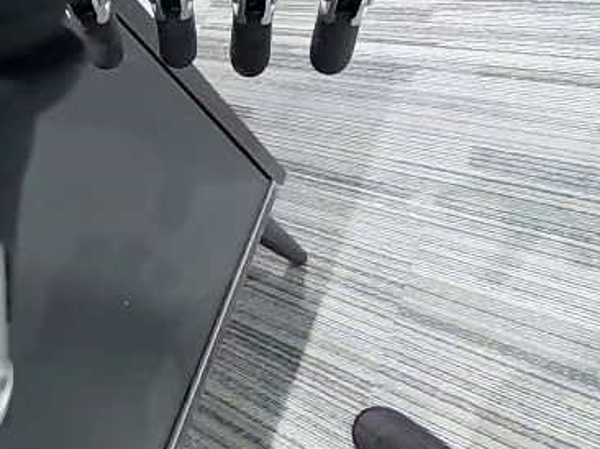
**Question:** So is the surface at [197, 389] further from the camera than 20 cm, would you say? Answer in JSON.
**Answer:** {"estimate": true}

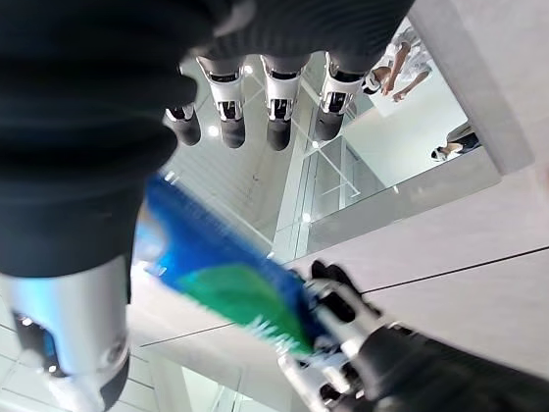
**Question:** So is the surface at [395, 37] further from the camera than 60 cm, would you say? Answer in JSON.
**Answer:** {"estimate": false}

